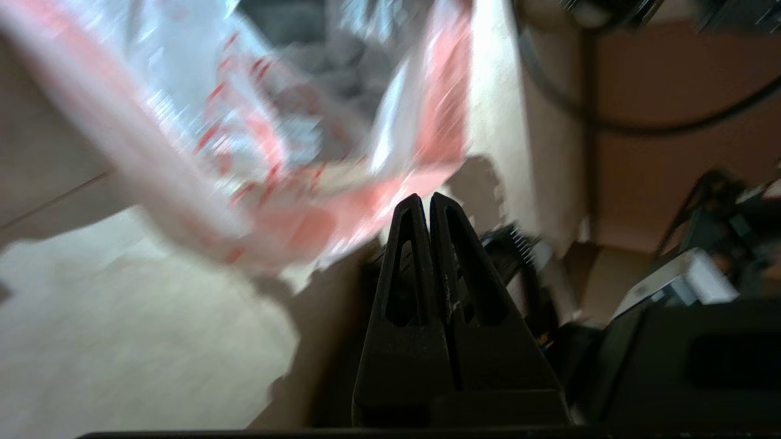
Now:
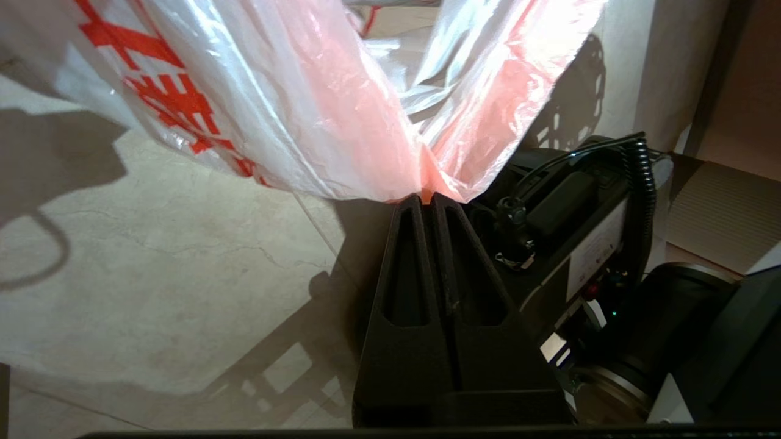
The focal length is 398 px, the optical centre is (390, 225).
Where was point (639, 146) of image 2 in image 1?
[513, 234]
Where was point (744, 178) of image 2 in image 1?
[636, 255]
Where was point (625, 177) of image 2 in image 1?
[515, 258]
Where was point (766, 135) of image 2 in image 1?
[640, 219]
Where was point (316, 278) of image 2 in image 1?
[273, 385]
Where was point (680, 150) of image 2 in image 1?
[583, 239]
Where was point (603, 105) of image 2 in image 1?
[505, 208]
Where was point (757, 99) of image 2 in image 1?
[625, 192]
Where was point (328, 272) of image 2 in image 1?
[284, 377]
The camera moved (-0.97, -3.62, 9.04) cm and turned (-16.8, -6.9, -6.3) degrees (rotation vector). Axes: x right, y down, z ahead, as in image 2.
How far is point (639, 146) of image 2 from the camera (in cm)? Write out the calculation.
In image 1: (513, 234)
Lens distortion: small
Without the rotation = (513, 234) rotated by (16.8, 6.9, 6.3) degrees = (578, 130)
Shift in x = 578 - 639 = -61 px
Pixels from centre = 578 - 390 = 188 px
Depth = (focal length * move right - pixels from centre * move ahead) / shift = (398 * (-0.97) - 188 * 9.04) / (-61) = (-386.06 - 1699.52) / (-61) = -2085.58 / (-61) = 34.2 cm
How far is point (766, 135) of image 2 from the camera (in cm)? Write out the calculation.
In image 1: (640, 219)
Lens distortion: small
Without the rotation = (640, 219) rotated by (16.8, 6.9, 6.3) degrees = (731, 127)
Shift in x = 731 - 766 = -35 px
Pixels from centre = 731 - 390 = 341 px
Depth = (focal length * move right - pixels from centre * move ahead) / shift = (398 * (-0.97) - 341 * 9.04) / (-35) = (-386.06 - 3082.64) / (-35) = -3468.7 / (-35) = 99.1 cm
